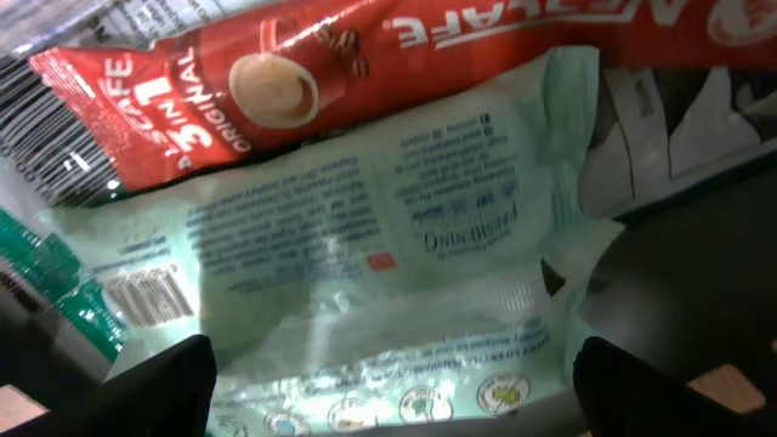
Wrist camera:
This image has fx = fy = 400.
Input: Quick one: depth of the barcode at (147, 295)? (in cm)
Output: 9.3 centimetres.
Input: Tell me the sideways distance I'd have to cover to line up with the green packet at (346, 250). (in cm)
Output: Left by 0.8 centimetres.
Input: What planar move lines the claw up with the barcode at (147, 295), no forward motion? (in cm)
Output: Left by 5.7 centimetres / up by 1.5 centimetres.
